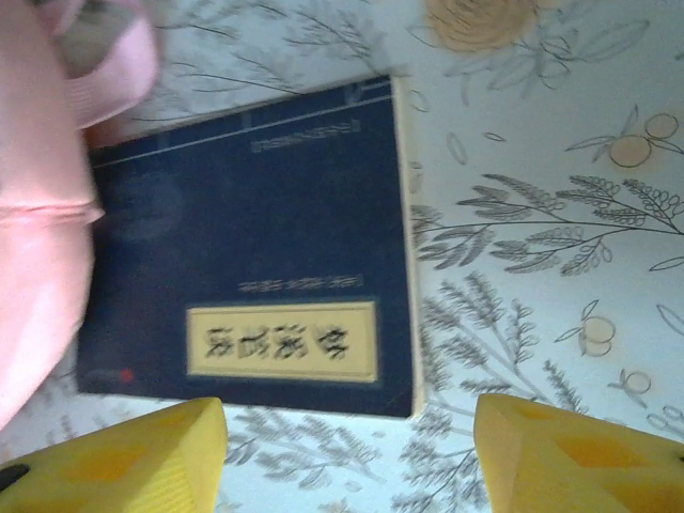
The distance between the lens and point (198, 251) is 194mm.
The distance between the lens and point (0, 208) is 156mm.
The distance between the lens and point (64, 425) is 250mm.
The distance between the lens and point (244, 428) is 199mm.
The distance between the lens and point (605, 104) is 138mm.
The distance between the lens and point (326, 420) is 182mm.
